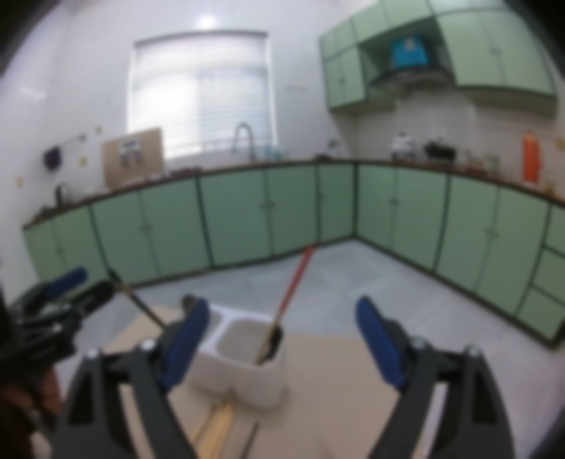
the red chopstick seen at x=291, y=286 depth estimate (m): 0.23
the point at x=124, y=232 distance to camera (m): 1.27
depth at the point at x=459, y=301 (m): 1.02
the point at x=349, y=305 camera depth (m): 1.19
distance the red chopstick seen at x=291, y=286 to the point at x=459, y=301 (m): 1.43
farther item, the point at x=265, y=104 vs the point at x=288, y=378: point at x=265, y=104
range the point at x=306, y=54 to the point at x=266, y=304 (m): 2.64
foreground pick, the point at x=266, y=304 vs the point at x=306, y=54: point at x=266, y=304
